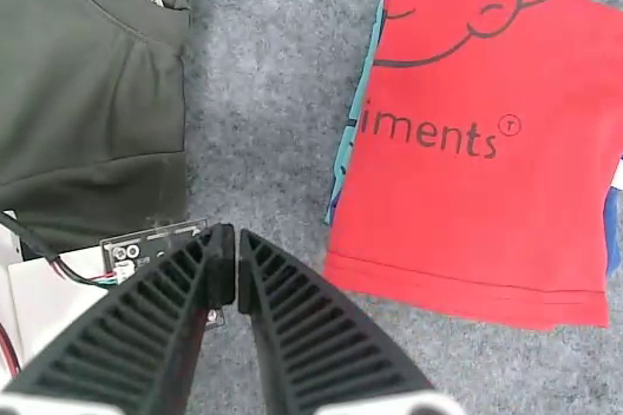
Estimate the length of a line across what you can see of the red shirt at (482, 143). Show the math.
Physical size ≈ 13.4 cm
Endpoints: (362, 118), (613, 171)
Apparent size = √((613 - 362)² + (171 - 118)²) = 257 px
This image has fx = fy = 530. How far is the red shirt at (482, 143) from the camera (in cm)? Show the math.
Distance from the camera = focal length × physical size / apparent size = 530 × 13.4 / 257 = 27.6 cm
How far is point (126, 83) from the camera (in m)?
0.292
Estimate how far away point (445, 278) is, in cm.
26.4
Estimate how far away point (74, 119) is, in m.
0.287
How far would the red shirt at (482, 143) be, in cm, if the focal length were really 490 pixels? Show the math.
Distance from the camera = focal length × physical size / apparent size = 490 × 13.4 / 257 = 25.5 cm
